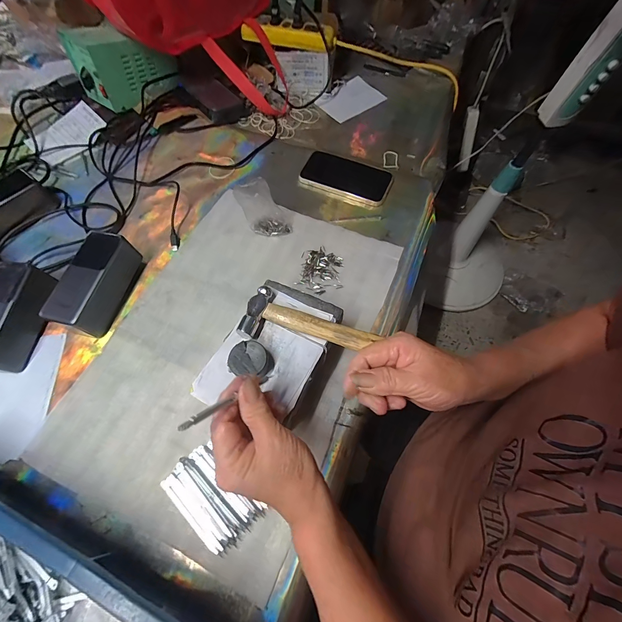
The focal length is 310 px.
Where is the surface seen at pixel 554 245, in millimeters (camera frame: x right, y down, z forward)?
(830, -224, 1053)

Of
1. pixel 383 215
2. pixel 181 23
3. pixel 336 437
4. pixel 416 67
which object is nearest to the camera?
pixel 336 437

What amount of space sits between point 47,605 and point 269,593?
19.5cm

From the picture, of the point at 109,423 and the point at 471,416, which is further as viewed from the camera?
the point at 109,423

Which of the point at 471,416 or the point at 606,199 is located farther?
the point at 606,199

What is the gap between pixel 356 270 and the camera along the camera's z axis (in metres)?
0.445

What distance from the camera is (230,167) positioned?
0.530m

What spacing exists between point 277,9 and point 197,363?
0.631m

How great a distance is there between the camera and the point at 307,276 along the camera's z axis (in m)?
0.441

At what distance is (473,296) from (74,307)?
3.301ft

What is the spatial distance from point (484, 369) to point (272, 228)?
33.9cm

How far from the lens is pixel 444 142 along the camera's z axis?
0.590 metres

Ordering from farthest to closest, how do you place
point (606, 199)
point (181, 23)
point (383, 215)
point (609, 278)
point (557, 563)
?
1. point (606, 199)
2. point (609, 278)
3. point (181, 23)
4. point (383, 215)
5. point (557, 563)

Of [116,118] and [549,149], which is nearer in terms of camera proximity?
[116,118]

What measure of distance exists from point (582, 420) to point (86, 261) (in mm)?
515

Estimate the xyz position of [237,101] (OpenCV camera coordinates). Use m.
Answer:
(-0.138, -0.393, 0.578)

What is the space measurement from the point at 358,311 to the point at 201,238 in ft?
0.850

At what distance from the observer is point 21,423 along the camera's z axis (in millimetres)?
348

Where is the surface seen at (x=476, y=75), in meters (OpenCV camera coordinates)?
(0.603, -0.858, 1.124)

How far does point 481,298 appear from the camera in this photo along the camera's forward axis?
98.1 cm

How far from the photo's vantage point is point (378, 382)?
24.8cm

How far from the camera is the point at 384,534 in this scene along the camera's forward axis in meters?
0.347

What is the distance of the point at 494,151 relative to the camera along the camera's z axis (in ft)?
3.795
